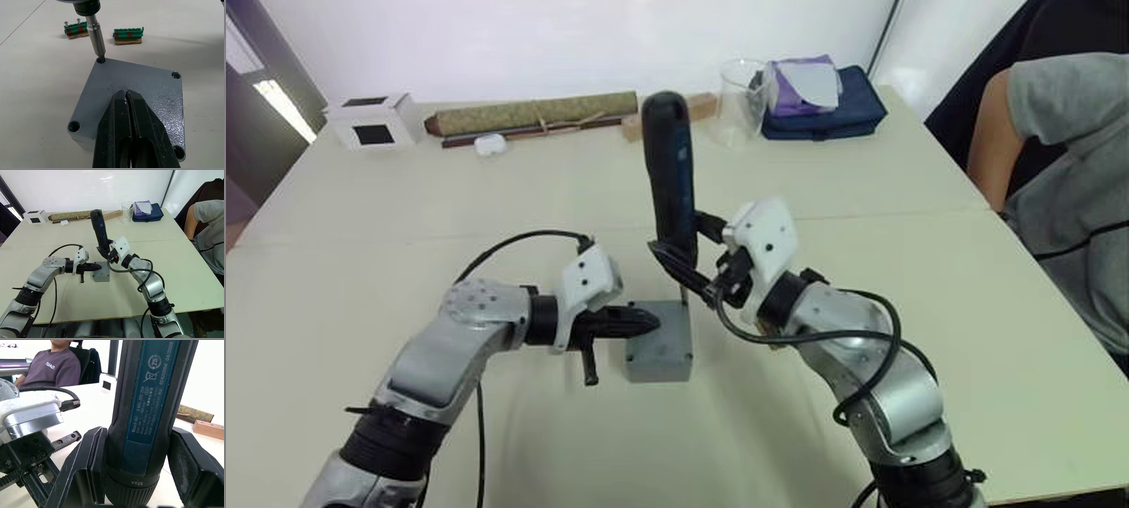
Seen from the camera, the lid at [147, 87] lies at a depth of 11.1 cm.
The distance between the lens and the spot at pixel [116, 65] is 12.5 cm.
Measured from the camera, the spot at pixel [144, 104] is 8.0 cm away.
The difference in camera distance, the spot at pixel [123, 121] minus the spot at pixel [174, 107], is -3.6 cm.
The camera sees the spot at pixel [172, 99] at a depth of 10.5 cm.
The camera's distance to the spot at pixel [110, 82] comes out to 11.2 cm.
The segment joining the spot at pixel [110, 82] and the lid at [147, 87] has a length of 2.9 cm.
